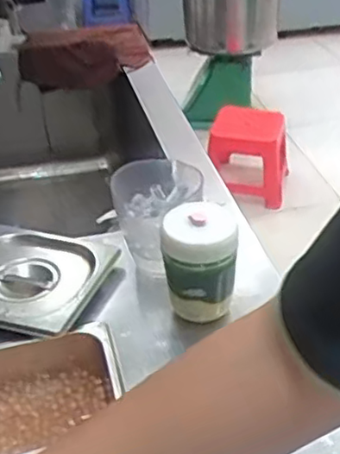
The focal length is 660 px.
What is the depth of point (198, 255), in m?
0.664
